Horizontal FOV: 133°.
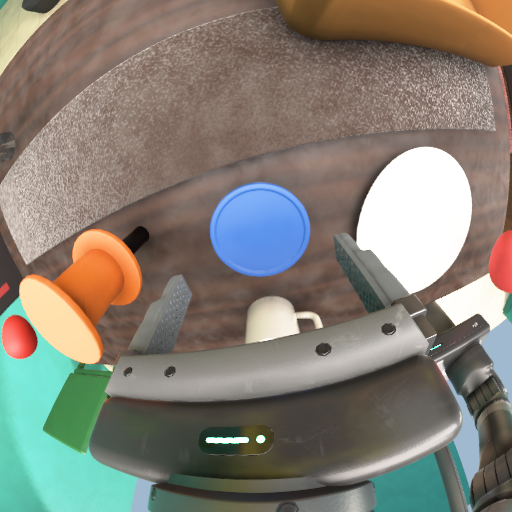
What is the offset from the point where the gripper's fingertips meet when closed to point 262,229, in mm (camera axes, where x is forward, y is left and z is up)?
(70, -5, 35)

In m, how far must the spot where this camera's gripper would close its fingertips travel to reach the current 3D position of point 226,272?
0.19

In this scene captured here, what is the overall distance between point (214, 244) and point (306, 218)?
0.10m

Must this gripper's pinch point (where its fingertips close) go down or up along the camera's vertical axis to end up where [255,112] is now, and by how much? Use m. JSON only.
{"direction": "up", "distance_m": 0.174}

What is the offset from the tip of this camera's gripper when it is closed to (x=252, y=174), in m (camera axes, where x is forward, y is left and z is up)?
(0.112, 0.006, 0.111)

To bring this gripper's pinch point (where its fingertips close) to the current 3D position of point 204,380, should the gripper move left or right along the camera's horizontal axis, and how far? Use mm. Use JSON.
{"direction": "left", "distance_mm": 17}

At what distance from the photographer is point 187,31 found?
0.16m

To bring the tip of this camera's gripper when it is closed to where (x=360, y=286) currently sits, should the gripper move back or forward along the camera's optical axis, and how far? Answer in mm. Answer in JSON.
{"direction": "back", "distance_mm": 50}

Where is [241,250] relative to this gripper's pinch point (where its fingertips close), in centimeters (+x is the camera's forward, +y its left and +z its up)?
(8.1, 1.7, 1.4)

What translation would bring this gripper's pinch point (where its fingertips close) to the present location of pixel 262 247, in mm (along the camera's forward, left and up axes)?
(79, -6, 17)

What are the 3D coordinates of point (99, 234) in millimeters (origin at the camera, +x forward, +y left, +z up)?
(187, 161, 22)

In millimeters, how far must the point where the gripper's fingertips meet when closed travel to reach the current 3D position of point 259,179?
156

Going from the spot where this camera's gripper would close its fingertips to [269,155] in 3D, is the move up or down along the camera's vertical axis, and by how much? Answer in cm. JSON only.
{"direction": "up", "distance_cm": 13.3}

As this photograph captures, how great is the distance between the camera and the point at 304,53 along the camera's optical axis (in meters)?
0.18

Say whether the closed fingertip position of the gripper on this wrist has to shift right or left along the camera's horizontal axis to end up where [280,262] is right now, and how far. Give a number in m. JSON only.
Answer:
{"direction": "right", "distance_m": 0.026}

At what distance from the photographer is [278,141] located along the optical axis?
236 millimetres

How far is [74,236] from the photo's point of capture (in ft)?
0.99

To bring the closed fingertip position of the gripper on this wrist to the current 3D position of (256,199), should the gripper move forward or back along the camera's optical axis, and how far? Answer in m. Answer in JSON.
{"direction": "forward", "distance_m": 0.055}

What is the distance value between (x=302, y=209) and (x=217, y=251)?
99 mm

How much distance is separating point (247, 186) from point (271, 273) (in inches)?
3.94
